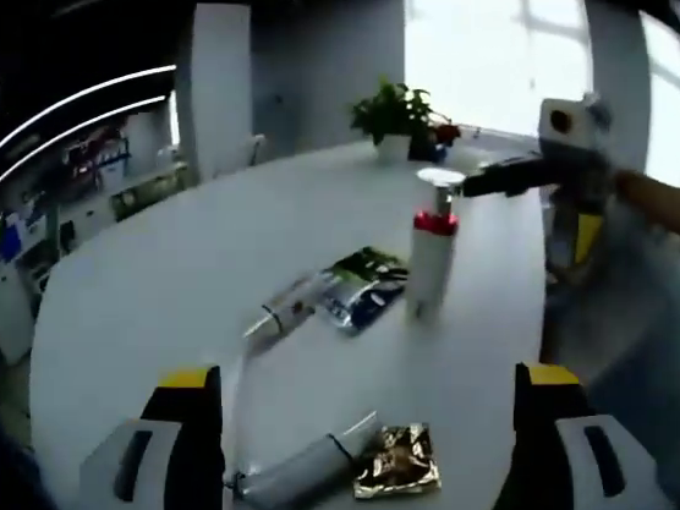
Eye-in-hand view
Q: Work out whether the spot at pixel (450, 301) or the spot at pixel (537, 336) is the more distant one.
A: The spot at pixel (450, 301)
Q: Looking at this photo, what's the depth of the spot at pixel (357, 369)? A rough figure will do.
A: 23 centimeters
Q: Which has the larger distance to the camera, the spot at pixel (366, 437) or the spot at pixel (491, 241)?
A: The spot at pixel (491, 241)
